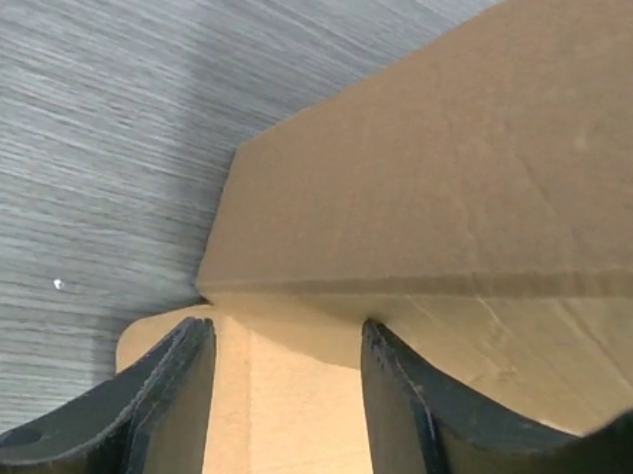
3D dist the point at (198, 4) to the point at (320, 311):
0.144 metres
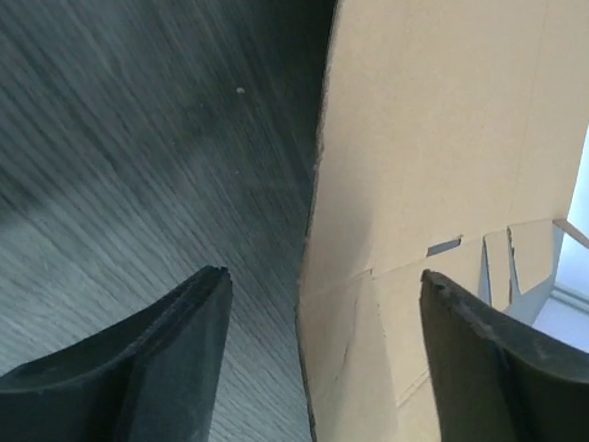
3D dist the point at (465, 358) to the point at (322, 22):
0.158 metres
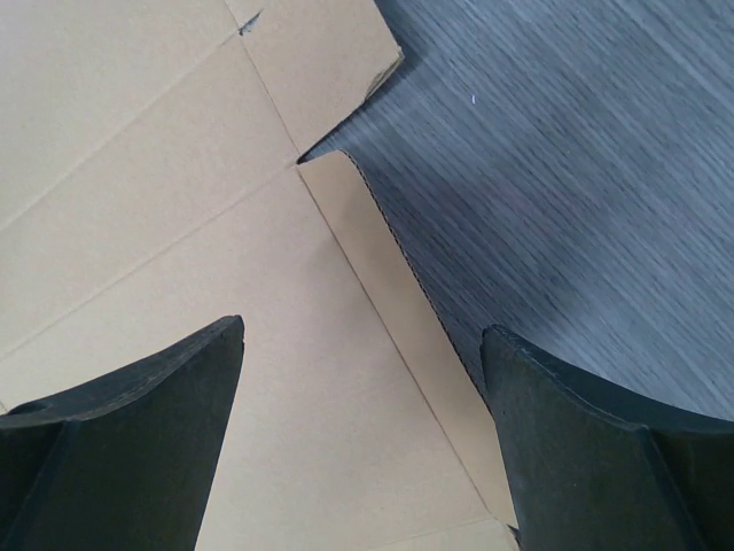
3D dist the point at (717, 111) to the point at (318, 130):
0.143 metres
